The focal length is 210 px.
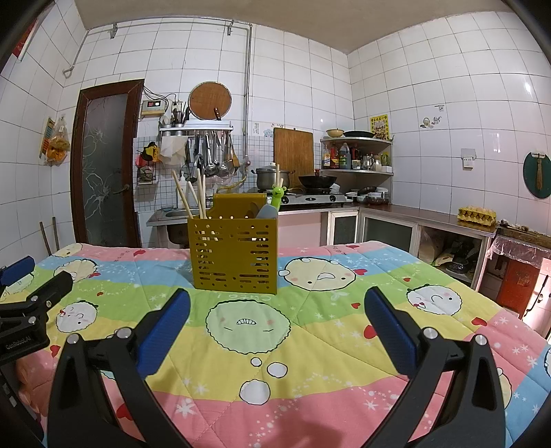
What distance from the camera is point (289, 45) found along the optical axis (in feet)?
5.538

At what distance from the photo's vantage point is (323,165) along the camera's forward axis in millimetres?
2076

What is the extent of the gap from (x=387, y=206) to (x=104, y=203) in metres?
2.440

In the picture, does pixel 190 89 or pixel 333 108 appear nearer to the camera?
pixel 190 89

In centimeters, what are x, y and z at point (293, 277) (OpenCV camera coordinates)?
(3.3, 9.9, 40.2)

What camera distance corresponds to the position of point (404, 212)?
137.3 cm

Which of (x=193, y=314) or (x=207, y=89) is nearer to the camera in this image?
(x=193, y=314)

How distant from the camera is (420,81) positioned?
4.282 feet

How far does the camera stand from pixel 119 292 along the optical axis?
11.81 inches

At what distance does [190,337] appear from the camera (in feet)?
0.736

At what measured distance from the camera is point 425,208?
1.595m

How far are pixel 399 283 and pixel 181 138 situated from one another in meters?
1.585

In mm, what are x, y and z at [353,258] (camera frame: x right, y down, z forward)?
(182, 75, 473)

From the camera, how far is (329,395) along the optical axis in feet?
0.473

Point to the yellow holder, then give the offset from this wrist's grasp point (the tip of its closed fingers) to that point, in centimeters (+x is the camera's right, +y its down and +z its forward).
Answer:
(234, 251), offset (-7.0, 0.5, 21.4)

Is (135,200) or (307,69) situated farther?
(307,69)

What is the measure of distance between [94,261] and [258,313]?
0.480 m

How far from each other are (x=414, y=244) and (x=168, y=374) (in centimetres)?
146.2
